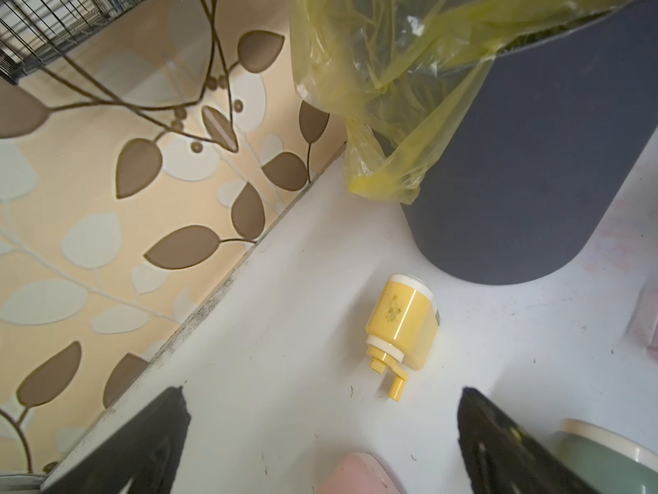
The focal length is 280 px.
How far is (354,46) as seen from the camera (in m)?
0.15

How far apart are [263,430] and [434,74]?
0.36 metres

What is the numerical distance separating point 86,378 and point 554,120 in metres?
0.64

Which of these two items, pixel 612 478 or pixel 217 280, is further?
pixel 217 280

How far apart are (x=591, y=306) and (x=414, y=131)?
0.24 metres

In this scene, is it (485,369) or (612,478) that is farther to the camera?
(485,369)

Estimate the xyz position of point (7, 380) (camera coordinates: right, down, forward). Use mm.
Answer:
(-444, 171, 365)

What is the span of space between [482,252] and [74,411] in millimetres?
633

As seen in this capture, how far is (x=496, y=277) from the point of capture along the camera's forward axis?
0.946ft

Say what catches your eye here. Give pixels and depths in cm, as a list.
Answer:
- pink sharpener (354, 474): 19.9 cm

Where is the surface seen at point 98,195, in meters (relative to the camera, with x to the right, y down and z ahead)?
(-0.303, -0.063, 0.352)

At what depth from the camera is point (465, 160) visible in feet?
0.60

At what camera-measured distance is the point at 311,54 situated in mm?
159

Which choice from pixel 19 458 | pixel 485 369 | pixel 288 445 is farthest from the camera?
pixel 19 458

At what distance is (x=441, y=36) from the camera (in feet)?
0.44

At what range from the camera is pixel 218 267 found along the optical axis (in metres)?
0.50

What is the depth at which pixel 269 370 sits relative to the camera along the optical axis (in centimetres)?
35.9

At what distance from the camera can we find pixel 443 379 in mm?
276
